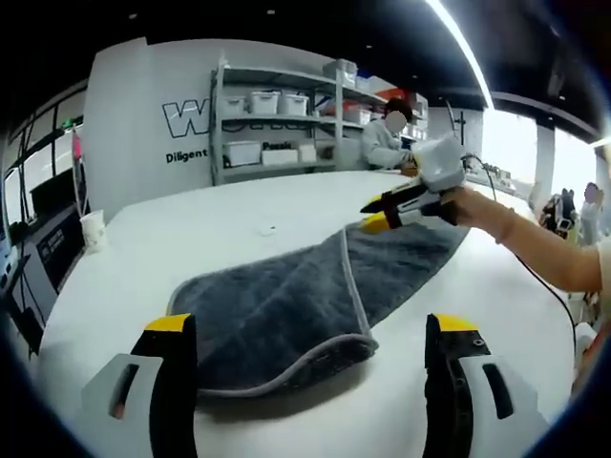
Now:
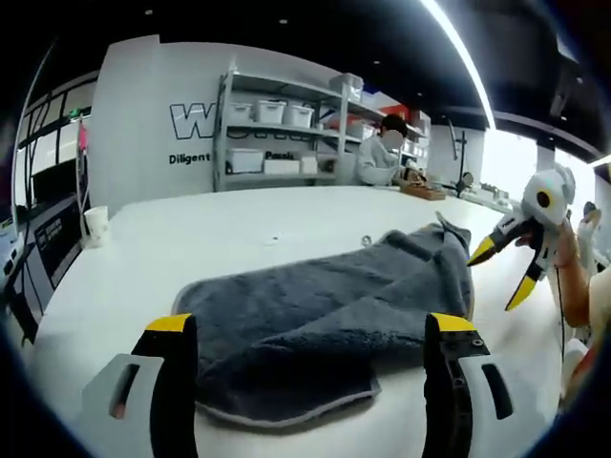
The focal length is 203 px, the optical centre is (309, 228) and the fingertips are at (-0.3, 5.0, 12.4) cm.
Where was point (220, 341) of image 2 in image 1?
[217, 338]
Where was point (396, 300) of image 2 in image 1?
[392, 285]
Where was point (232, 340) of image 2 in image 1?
[229, 336]
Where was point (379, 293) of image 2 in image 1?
[375, 279]
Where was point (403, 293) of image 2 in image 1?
[400, 278]
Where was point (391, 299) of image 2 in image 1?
[387, 284]
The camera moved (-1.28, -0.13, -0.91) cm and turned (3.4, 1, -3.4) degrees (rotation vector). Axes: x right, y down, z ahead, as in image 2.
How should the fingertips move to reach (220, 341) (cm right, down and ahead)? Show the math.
Match in image 1: (217, 338)
Lens distortion: too large to triangulate
Estimated depth ≈ 15.6 cm
Right of the camera ≈ -8.4 cm
Down from the camera ≈ 10.6 cm
From the fingertips = (right, down, depth) − fingertips = (-8.4, 10.6, 15.6) − (-0.3, 5.0, 12.4) = (-8.1, 5.6, 3.2) cm
Between the fingers? no
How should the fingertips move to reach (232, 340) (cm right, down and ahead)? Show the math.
Match in image 1: (229, 336)
Lens distortion: too large to triangulate
Estimated depth ≈ 16.0 cm
Right of the camera ≈ -7.2 cm
Down from the camera ≈ 10.5 cm
From the fingertips = (right, down, depth) − fingertips = (-7.2, 10.5, 16.0) − (-0.3, 5.0, 12.4) = (-6.9, 5.5, 3.6) cm
Between the fingers? no
